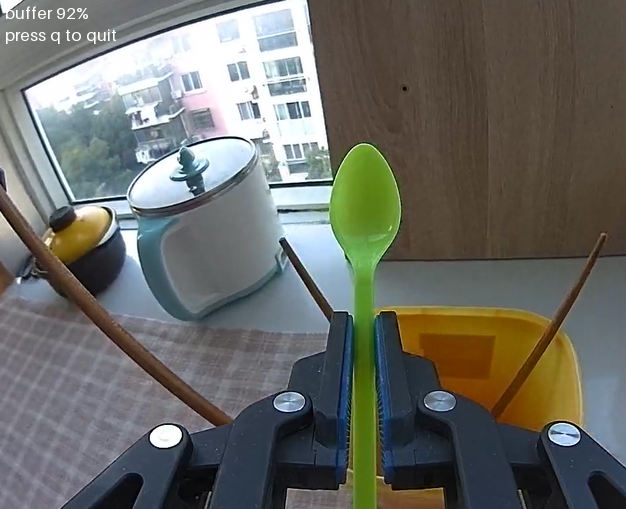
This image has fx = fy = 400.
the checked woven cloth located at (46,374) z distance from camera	45 centimetres.
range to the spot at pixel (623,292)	35 centimetres.
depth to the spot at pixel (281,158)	61 centimetres.
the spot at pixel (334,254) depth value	52 centimetres.
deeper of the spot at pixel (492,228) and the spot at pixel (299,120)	The spot at pixel (299,120).
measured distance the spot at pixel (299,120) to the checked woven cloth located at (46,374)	52 centimetres.
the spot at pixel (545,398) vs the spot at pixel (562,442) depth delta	15 centimetres.
